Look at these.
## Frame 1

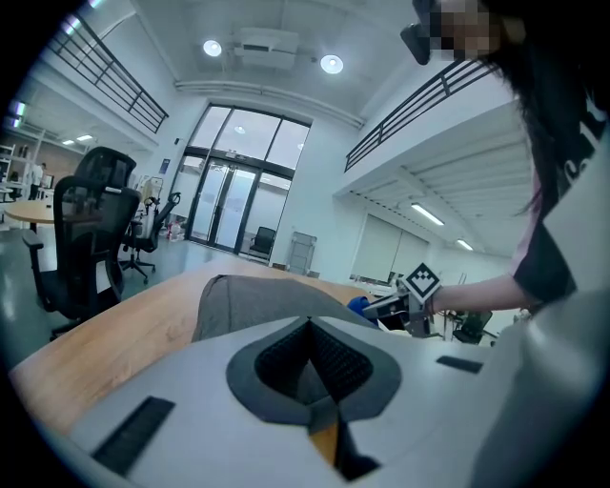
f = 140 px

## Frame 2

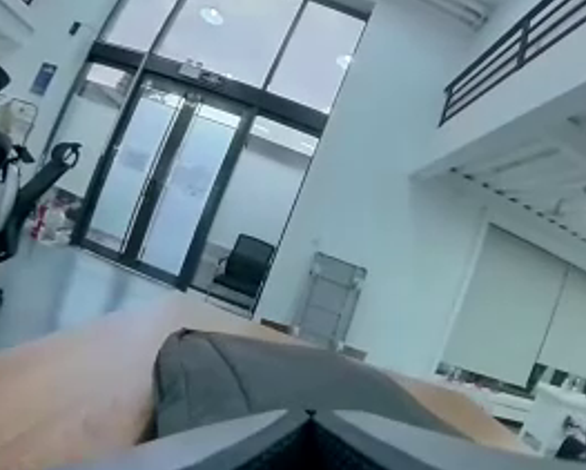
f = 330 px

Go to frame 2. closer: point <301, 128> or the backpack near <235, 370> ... the backpack near <235, 370>
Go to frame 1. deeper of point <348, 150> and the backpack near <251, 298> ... point <348, 150>
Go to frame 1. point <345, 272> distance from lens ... 13.9 ft
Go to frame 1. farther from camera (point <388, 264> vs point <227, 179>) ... point <388, 264>
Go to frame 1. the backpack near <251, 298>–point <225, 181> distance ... 14.8 ft
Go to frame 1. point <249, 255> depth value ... 12.8 ft
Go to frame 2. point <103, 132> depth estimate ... 13.8 ft
